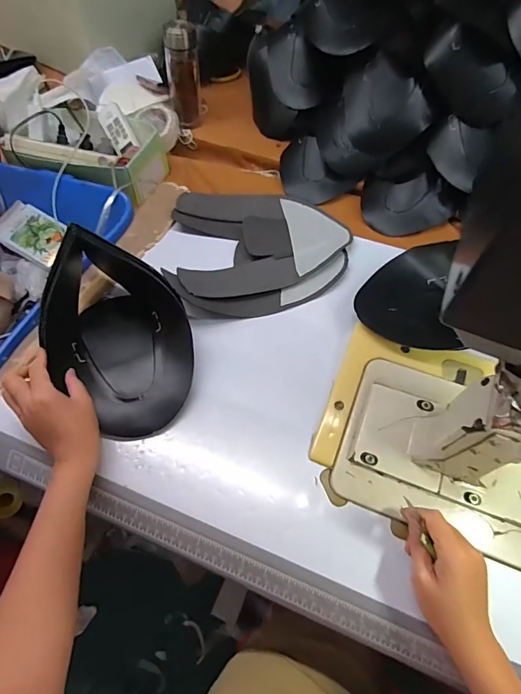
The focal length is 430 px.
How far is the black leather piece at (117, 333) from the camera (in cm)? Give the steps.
Edges: (115, 245), (115, 439)
Actual size ≈ 23.7 cm
Size in the image = 439 − 245 = 194 px
Depth = focal length × actual size / size in the image = 430 × 23.7 / 194 = 52.5 cm
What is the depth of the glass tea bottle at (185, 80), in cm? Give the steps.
Edges: (179, 19), (188, 128)
Actual size ≈ 24.6 cm
Size in the image = √((188 − 179)² + (128 − 19)²) = 109 px
Depth = focal length × actual size / size in the image = 430 × 24.6 / 109 = 97.0 cm
